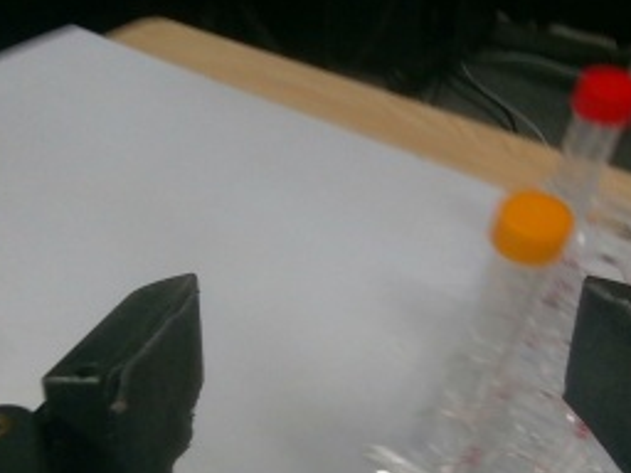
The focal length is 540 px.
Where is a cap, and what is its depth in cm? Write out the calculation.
Location: (531, 230)
Edges: (518, 262), (545, 194)
Size in the image = sqrt((545 - 518)**2 + (262 - 194)**2) = 73 px
Physical size ~ 2.1 cm
Distance from the camera = focal length * physical size / size in the image = 540 * 2.1 / 73 = 15.5 cm
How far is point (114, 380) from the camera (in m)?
0.064
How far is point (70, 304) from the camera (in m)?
0.288
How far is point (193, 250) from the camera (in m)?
0.316
